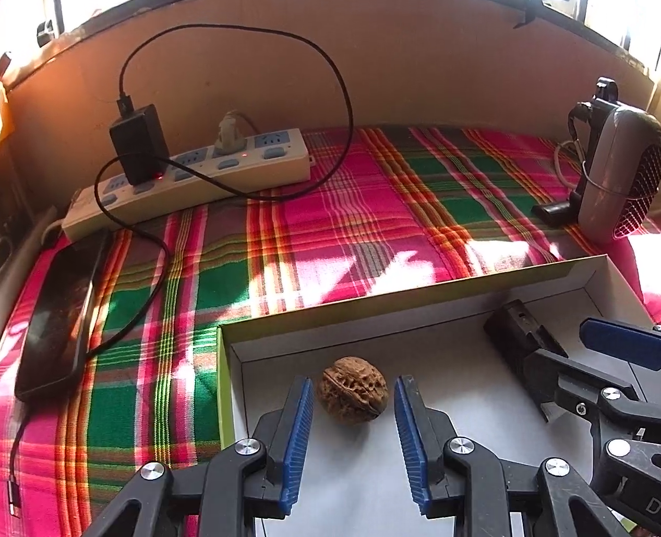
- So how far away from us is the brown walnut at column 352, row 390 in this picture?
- 12.1cm
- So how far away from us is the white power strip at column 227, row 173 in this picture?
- 25.4cm
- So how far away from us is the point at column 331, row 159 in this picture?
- 30.9cm
